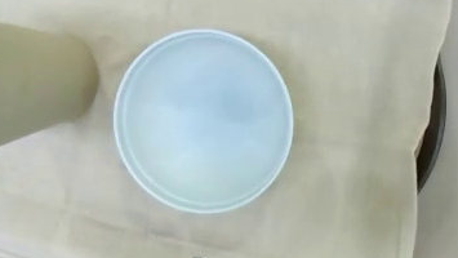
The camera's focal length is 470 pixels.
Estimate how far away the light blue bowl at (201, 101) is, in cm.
34.1
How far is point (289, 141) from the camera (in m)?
0.32
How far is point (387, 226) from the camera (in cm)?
33.5
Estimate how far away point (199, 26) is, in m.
0.34
